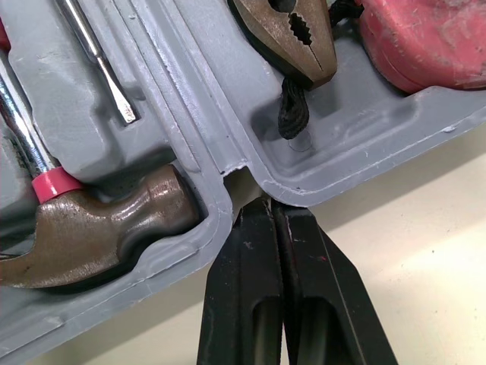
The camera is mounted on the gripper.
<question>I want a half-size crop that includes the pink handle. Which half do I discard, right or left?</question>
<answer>Right.</answer>
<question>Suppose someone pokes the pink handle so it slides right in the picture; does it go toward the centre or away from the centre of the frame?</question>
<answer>Toward the centre.</answer>
